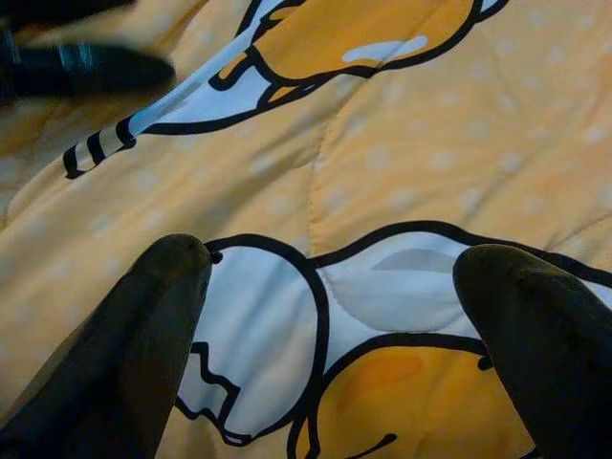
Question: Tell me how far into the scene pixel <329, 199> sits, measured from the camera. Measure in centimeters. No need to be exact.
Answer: 18cm

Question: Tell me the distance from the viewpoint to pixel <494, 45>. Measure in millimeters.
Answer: 205mm

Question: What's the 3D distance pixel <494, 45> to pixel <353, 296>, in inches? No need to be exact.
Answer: 6in

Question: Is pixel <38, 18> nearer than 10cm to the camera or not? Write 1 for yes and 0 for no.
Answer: 0

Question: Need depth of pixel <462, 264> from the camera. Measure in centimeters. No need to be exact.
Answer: 10cm

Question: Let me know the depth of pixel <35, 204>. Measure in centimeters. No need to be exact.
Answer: 19cm

